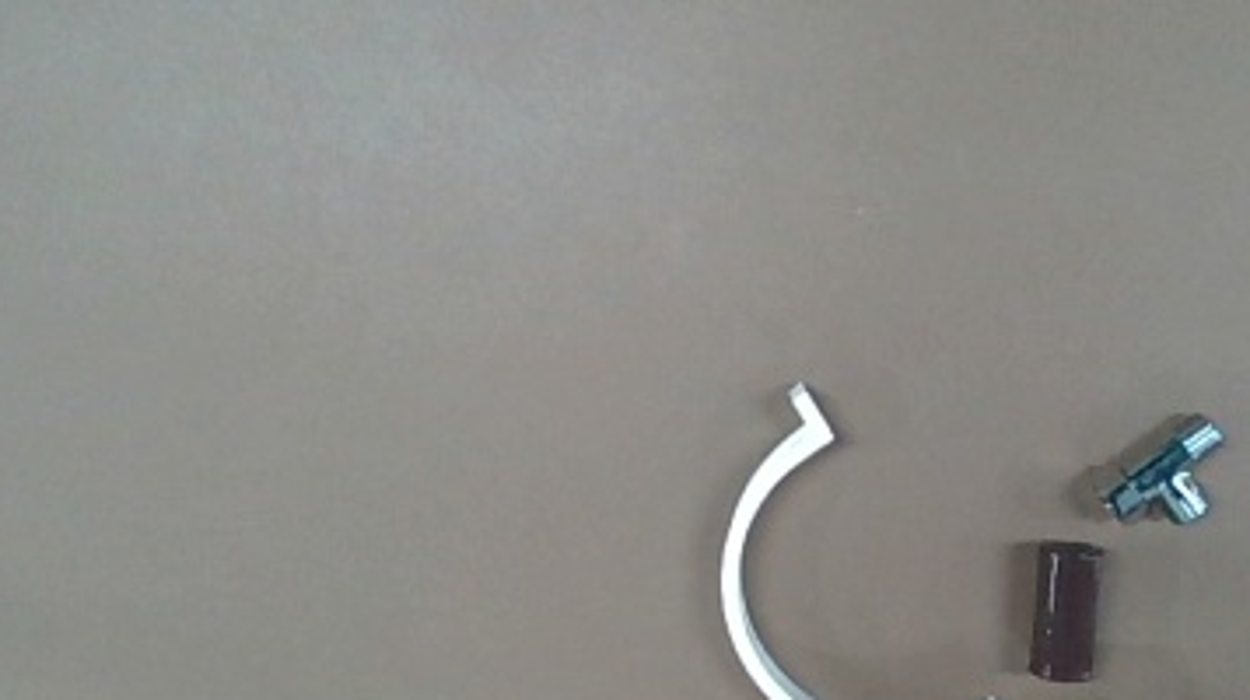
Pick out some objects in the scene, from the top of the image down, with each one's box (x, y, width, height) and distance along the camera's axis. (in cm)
1. metal pipe fitting: [1096, 413, 129, 112]; 60.9 cm
2. dark brown cylinder: [1029, 542, 74, 140]; 61.7 cm

